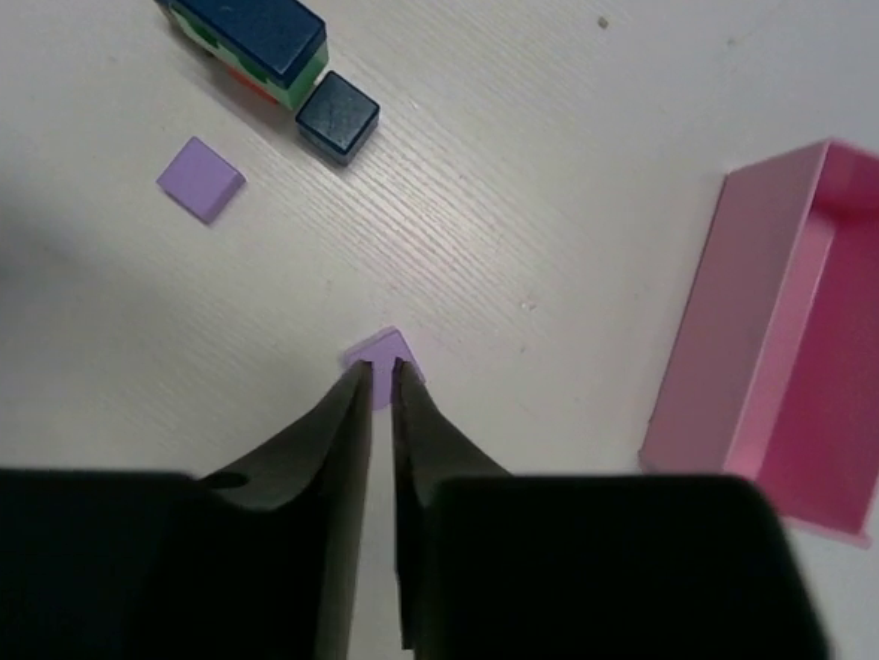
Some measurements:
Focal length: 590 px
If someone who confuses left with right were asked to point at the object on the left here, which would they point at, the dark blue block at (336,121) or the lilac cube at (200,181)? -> the dark blue block
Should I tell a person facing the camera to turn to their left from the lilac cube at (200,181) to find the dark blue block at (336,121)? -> yes
